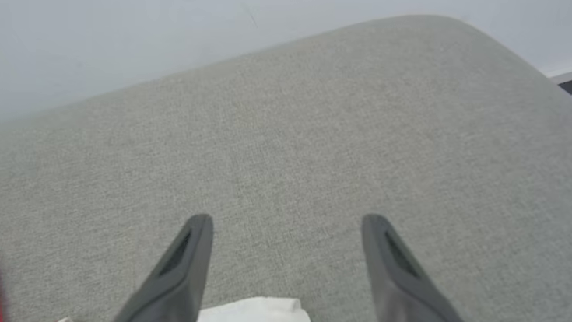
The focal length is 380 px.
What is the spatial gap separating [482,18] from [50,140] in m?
0.608

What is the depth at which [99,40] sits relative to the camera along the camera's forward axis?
489 mm

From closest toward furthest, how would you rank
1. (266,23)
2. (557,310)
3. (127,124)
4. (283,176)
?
(557,310)
(283,176)
(127,124)
(266,23)

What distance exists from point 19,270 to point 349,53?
30.0 centimetres

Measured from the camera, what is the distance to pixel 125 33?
49.1cm

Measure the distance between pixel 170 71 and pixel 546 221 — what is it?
476 mm

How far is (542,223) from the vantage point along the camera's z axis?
0.204 metres

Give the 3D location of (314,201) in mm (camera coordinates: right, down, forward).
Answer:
(17, 24, 228)

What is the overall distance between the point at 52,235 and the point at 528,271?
27.3 cm

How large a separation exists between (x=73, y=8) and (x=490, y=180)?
1.567ft

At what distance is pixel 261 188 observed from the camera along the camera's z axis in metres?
0.240

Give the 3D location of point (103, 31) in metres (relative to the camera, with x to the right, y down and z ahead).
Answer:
(-0.226, -0.159, 0.483)

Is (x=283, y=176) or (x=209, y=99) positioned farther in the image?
(x=209, y=99)

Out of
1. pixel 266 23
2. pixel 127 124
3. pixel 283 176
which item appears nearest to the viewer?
pixel 283 176

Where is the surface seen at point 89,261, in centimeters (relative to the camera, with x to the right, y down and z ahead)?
(-11.4, 5.8, 21.3)

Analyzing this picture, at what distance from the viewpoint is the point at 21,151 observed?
31.1 cm

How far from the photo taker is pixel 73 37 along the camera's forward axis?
479 millimetres

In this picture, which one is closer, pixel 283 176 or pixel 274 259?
pixel 274 259

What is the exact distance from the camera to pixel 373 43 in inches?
14.22

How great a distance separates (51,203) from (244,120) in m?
0.146

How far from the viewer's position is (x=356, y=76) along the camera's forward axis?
12.62 inches

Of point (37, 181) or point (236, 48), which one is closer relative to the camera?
point (37, 181)

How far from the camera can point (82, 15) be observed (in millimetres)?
467
